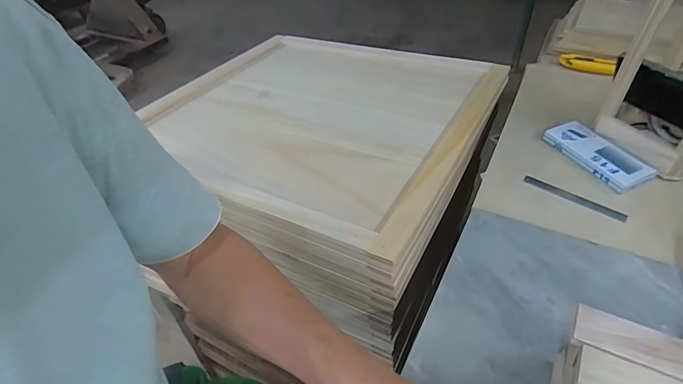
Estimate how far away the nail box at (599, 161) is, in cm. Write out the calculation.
Opposite edges: (551, 128), (642, 184)
True span ≈ 13.8 cm
Span in pixels = √((642 − 551)² + (184 − 128)²) = 107 px
Focal length ≈ 400 px
Distance = focal length × true span ÷ span in pixels = 400 × 13.8 ÷ 107 = 51.6 cm
